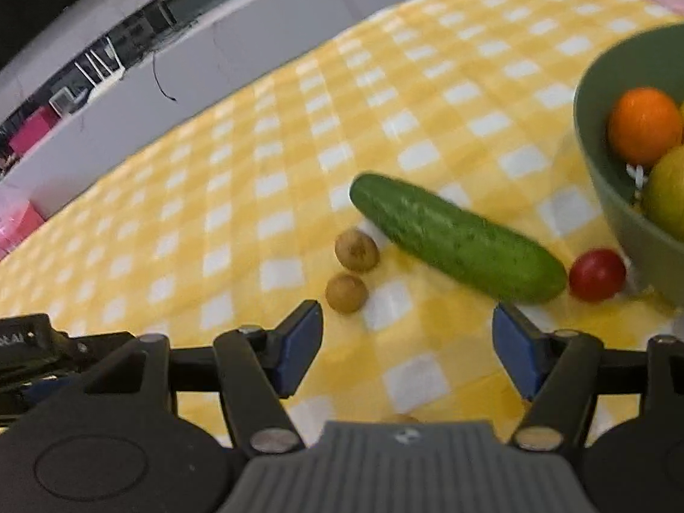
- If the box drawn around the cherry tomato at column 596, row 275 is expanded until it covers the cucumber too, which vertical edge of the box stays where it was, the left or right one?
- Right
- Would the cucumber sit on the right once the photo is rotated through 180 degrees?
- No
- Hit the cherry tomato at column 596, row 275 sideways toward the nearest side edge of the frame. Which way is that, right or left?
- Right
